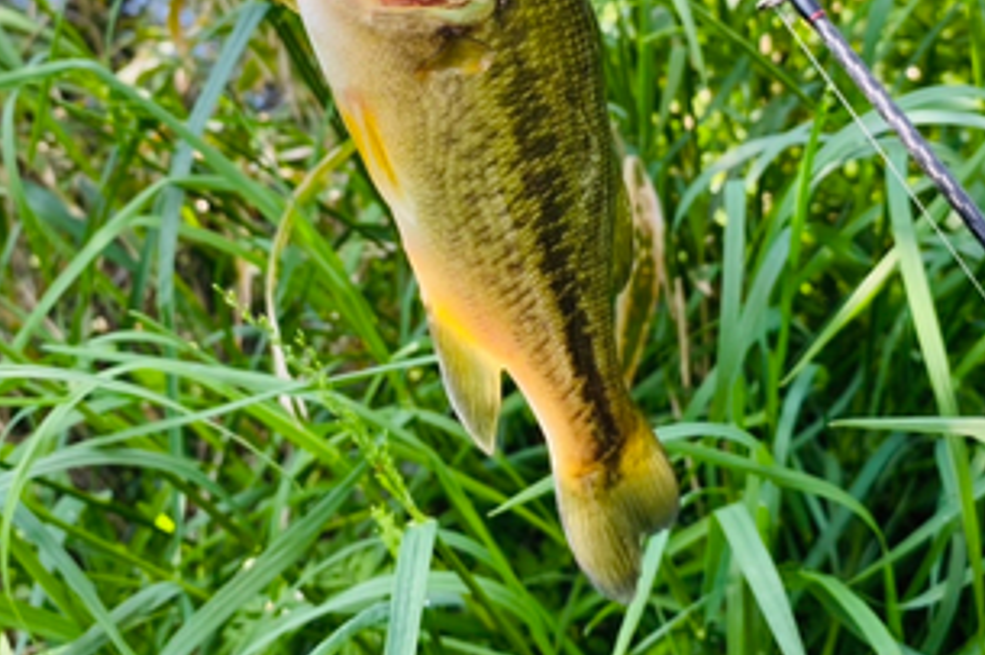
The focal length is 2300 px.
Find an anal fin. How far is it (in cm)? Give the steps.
Pixel: (469, 382)
Edge pixels: (434, 314), (495, 453)
Apparent span = sqrt((495 - 434)^2 + (453 - 314)^2) = 152 px
Actual span: about 3.7 cm
Depth = focal length * actual span / apparent span = 2300 * 3.7 / 152 = 56.0 cm
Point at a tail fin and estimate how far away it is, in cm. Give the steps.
Pixel: (618, 511)
Edge pixels: (599, 588), (647, 424)
Apparent span = sqrt((647 - 599)^2 + (588 - 424)^2) = 171 px
Actual span: about 4.3 cm
Depth = focal length * actual span / apparent span = 2300 * 4.3 / 171 = 57.8 cm
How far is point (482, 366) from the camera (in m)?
0.56
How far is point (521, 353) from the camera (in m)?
0.56
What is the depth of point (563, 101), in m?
0.54
